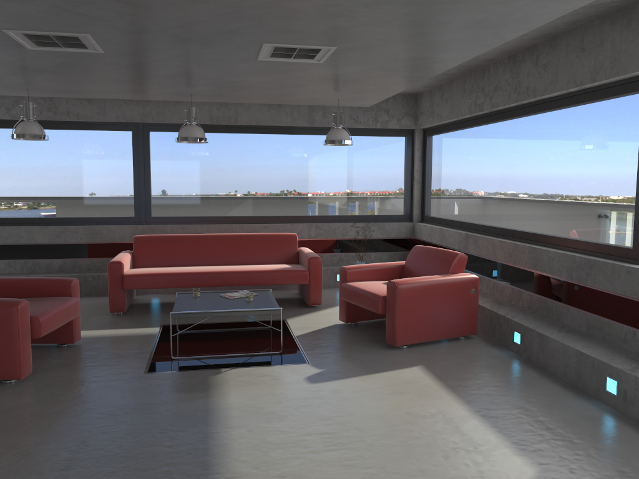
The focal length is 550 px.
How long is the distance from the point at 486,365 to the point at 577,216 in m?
1.69

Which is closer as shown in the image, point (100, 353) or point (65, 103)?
point (100, 353)

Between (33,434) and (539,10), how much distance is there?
4095 mm

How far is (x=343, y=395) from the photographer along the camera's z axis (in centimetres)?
420

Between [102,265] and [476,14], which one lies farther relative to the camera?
[102,265]

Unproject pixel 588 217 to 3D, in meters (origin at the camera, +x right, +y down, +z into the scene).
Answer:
(2.48, -0.20, 5.10)

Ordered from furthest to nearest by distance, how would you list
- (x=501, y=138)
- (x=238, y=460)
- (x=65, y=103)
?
(x=65, y=103) → (x=501, y=138) → (x=238, y=460)

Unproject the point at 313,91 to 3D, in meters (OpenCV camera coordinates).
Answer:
(-0.07, -1.69, 6.35)

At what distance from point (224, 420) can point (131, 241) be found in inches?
197

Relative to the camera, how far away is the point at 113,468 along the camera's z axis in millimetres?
3116

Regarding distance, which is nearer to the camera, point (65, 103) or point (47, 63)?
point (47, 63)

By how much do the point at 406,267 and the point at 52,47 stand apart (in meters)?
4.14

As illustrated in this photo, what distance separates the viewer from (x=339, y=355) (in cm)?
518

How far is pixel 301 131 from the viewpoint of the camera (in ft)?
28.1

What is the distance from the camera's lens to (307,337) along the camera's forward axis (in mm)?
5753

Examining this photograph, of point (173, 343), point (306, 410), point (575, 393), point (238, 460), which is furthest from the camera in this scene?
point (173, 343)

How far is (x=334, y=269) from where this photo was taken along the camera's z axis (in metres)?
8.45

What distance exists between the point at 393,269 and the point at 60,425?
3.85 metres

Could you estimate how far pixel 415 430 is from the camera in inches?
143

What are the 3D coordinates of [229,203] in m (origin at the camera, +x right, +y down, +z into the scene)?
(-1.39, -0.56, 8.50)

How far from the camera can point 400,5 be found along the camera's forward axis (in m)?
3.24

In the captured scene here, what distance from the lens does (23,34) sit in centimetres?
394

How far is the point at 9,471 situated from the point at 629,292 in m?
4.44
